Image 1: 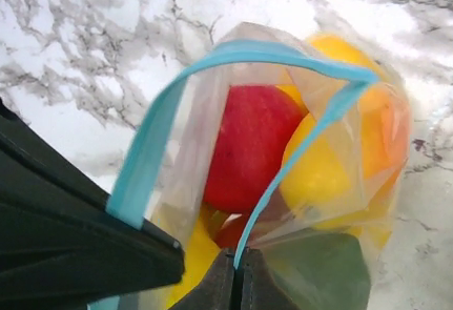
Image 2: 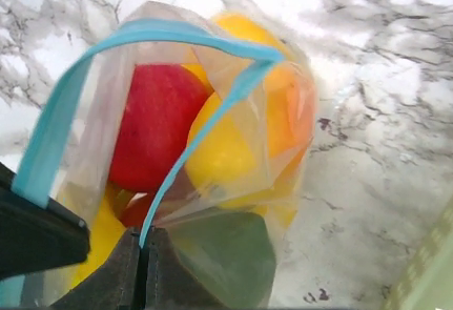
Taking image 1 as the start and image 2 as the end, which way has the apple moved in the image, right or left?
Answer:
left
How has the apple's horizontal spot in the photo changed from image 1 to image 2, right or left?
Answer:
left
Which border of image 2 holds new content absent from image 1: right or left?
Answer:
right
